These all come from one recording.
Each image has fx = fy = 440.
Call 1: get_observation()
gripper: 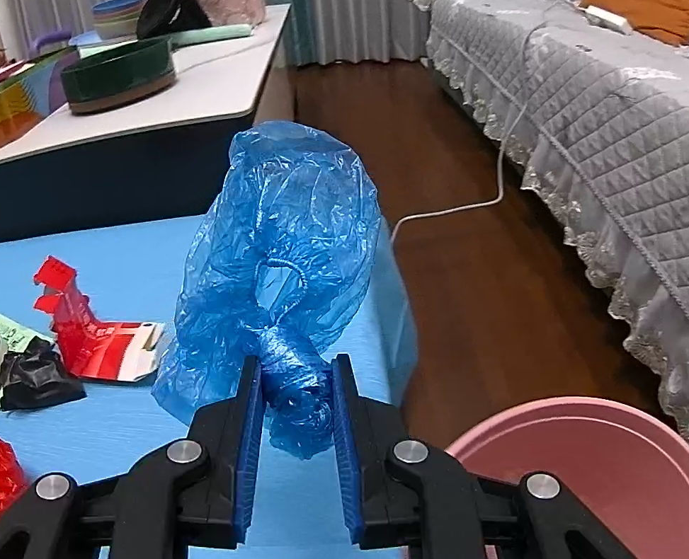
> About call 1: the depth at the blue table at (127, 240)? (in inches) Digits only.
15.0
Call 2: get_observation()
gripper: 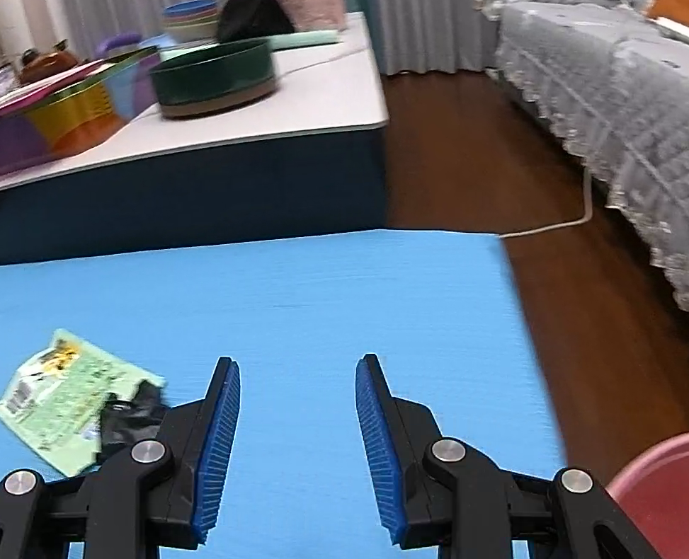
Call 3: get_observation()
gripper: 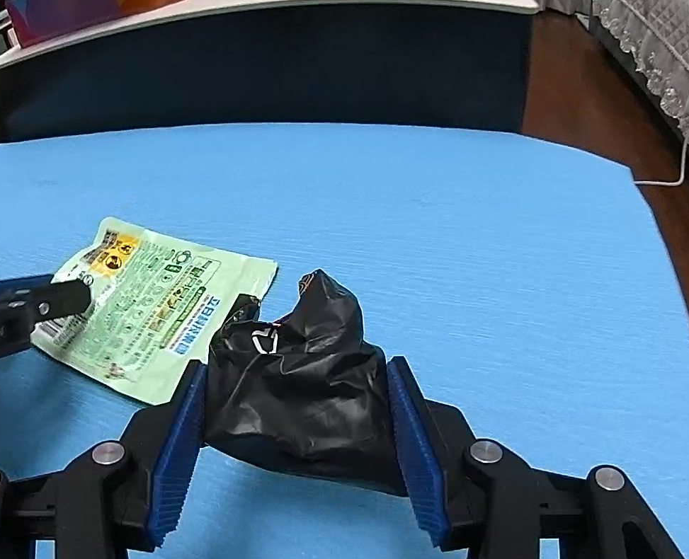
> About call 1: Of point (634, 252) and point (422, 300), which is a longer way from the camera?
point (422, 300)
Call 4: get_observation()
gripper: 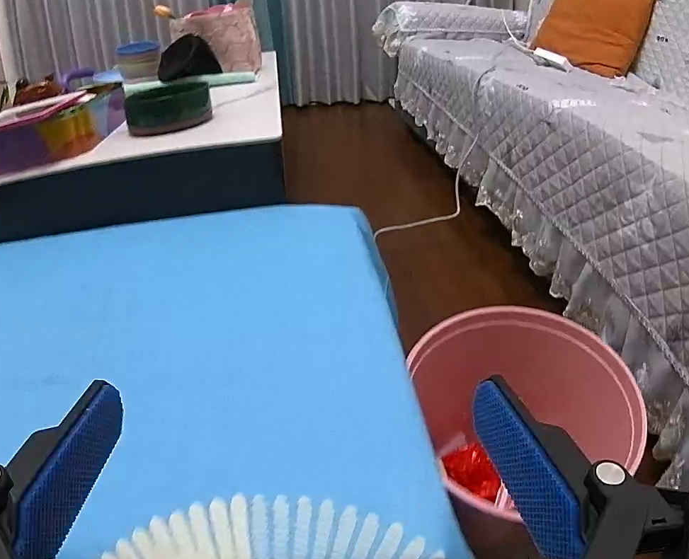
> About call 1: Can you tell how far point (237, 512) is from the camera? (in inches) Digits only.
2.6
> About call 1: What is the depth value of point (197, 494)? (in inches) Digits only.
2.7
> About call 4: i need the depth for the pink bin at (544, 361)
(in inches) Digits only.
17.9
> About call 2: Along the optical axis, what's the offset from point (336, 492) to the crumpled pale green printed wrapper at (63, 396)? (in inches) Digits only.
2.2
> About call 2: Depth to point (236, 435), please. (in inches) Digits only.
9.3
